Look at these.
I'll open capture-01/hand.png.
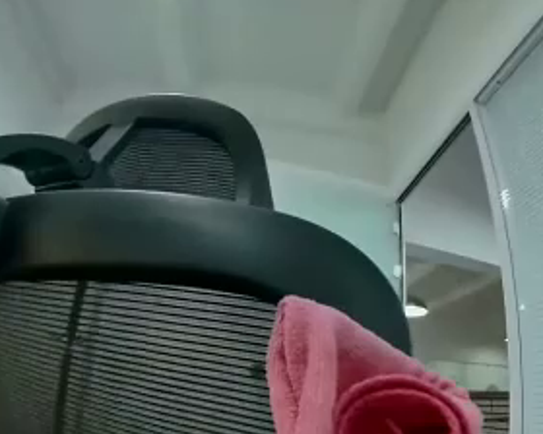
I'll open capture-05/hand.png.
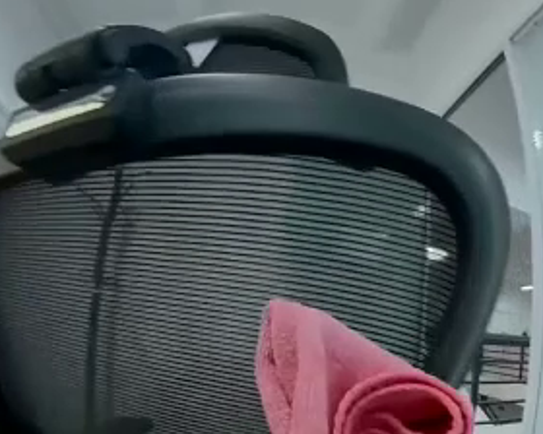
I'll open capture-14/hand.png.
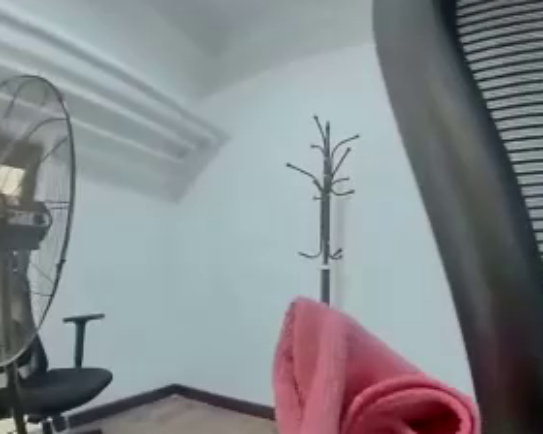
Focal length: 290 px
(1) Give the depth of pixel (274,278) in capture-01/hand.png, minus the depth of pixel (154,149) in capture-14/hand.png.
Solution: -239.0 cm.
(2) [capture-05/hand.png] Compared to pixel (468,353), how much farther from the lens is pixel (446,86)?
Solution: 166.2 cm.
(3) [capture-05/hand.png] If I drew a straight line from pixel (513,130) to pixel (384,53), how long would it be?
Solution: 171.1 cm.
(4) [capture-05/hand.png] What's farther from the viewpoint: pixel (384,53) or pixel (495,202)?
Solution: Pixel (384,53).
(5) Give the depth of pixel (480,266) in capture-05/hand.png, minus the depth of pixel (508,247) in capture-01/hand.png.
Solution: -77.3 cm.
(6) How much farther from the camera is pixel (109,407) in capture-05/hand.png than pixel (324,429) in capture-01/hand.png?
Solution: 12.7 cm.
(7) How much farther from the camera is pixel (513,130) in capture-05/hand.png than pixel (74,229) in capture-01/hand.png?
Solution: 107.0 cm.
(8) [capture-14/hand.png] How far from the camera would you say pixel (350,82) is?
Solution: 189.6 cm.
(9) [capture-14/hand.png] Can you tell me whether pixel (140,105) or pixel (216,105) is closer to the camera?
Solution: Pixel (140,105).
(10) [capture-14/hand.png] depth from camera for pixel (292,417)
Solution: 7.8 cm.
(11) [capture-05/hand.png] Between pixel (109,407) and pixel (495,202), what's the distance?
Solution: 31.2 cm.
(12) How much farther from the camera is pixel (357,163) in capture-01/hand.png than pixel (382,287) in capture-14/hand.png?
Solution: 99.8 cm.
